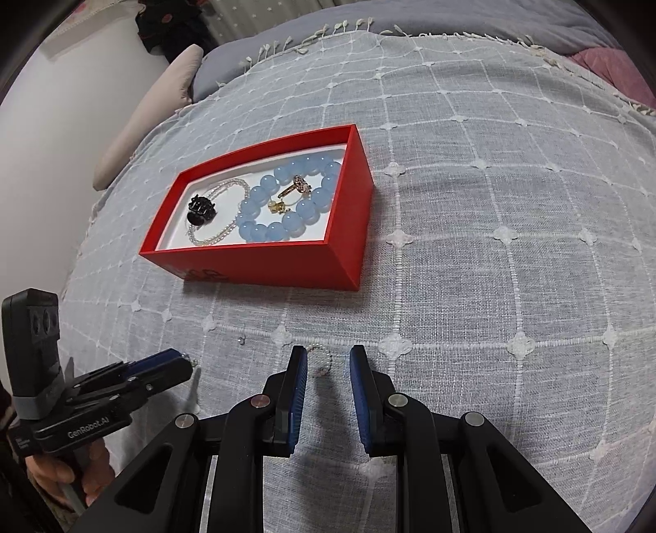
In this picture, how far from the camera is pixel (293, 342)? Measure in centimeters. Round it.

16 cm

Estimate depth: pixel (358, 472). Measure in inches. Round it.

4 in

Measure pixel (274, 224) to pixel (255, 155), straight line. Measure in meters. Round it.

0.08 m

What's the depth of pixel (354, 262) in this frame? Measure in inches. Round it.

6 in

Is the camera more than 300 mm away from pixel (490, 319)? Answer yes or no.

No

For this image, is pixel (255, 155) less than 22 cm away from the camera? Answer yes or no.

Yes

